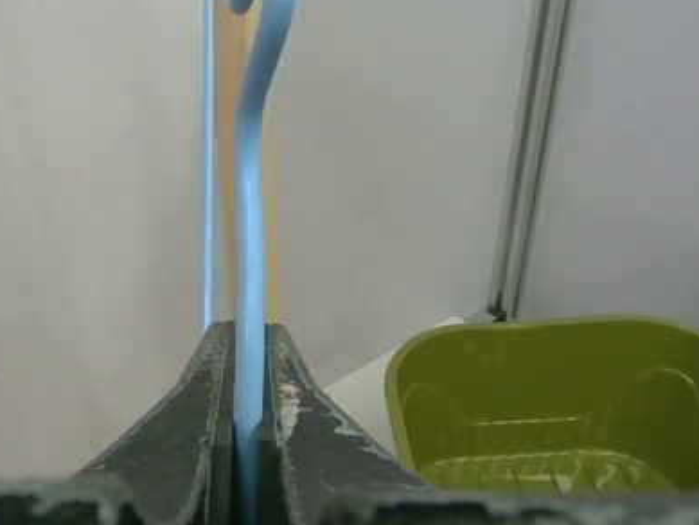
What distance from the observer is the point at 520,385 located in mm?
688

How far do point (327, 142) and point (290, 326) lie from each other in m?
0.185

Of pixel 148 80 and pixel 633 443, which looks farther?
pixel 633 443

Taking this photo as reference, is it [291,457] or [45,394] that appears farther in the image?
[45,394]

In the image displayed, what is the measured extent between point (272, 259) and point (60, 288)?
7.89 inches

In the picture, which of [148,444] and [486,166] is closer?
[148,444]

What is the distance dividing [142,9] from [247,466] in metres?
0.477

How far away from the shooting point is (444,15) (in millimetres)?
705

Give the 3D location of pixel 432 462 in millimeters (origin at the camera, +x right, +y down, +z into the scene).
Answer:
(70, 177, 702)

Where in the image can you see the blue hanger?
(256, 204)

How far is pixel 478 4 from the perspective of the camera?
0.729 metres

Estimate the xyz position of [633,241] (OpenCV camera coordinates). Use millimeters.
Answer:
(287, -22, 831)

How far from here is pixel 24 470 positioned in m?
0.603

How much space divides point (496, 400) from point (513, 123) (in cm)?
31.3

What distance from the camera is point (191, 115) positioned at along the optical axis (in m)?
0.569

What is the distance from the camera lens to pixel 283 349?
12.7 cm

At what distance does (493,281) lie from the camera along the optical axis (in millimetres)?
968

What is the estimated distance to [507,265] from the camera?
3.111ft
